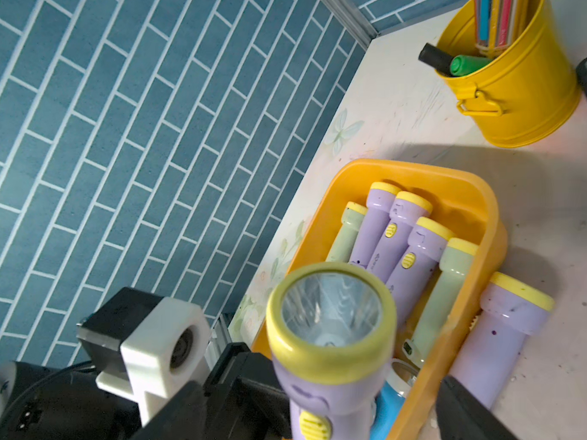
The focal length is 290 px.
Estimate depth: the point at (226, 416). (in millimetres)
Estimated at 155 millimetres.

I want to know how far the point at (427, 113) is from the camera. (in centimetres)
Around 42.6 centimetres.

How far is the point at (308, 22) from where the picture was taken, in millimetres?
Approximately 642 millimetres.

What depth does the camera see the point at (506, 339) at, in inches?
I'd estimate 8.5 inches.

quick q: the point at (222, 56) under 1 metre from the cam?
yes

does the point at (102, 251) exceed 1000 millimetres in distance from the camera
no

